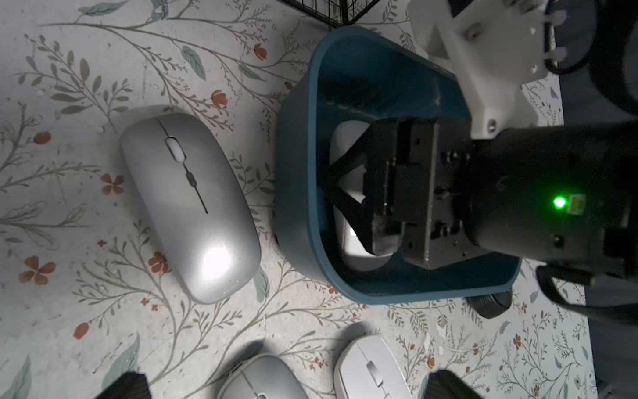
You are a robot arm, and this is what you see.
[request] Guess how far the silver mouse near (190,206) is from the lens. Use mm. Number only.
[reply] 159
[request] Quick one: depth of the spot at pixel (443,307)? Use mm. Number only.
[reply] 326
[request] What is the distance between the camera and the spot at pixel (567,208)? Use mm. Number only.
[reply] 124
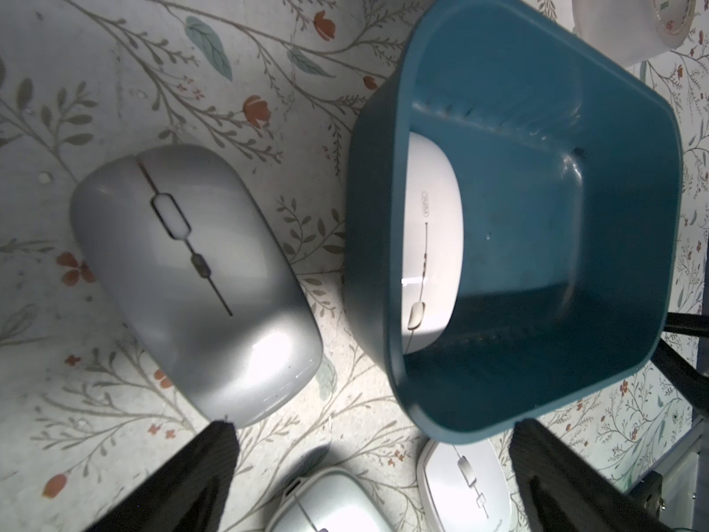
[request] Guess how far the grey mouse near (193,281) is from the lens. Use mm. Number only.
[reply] 107
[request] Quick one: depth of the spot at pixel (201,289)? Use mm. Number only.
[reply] 108
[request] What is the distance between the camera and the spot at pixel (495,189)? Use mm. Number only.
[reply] 200
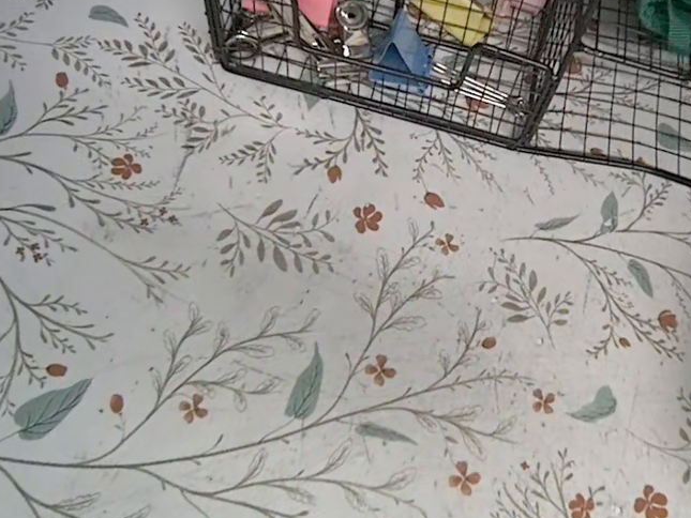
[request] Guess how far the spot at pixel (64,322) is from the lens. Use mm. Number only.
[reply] 361
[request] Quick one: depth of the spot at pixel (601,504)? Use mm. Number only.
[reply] 338
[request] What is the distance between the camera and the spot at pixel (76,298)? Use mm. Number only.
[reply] 366
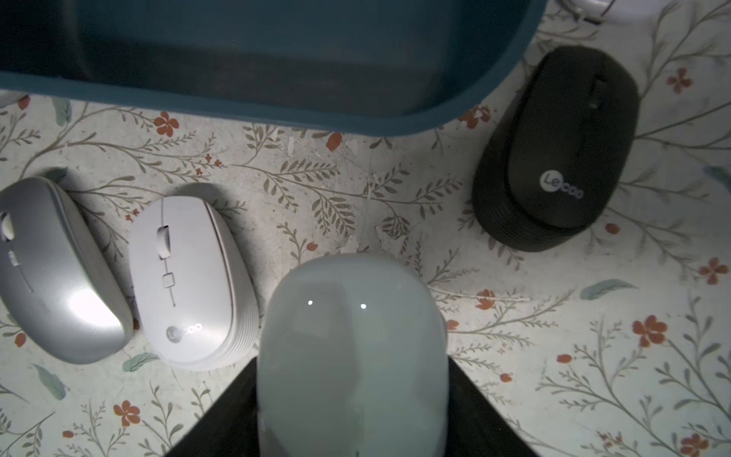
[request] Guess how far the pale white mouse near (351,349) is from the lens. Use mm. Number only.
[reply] 73
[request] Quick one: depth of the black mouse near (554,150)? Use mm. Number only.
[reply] 121
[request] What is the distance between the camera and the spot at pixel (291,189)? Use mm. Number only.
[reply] 155
